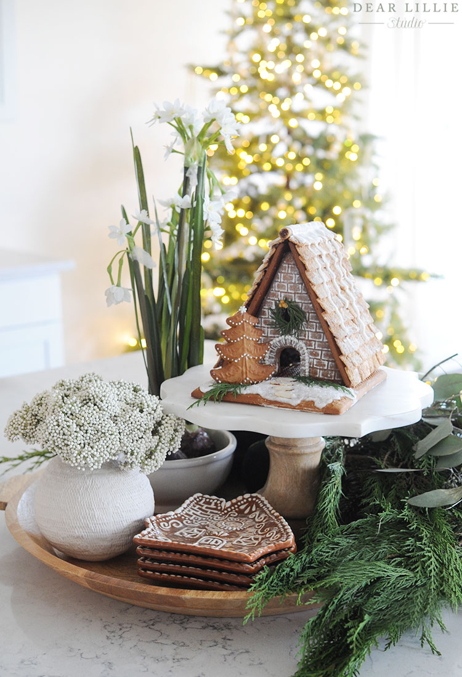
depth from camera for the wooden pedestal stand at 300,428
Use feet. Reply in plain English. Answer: Maybe 3.7 ft.
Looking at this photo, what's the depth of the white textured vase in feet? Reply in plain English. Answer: Looks like 3.7 ft.
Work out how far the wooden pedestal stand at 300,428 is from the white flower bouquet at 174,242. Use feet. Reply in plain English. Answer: Close to 1.0 ft.
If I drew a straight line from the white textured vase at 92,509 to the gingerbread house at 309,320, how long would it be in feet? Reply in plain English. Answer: About 1.1 ft, straight-line.
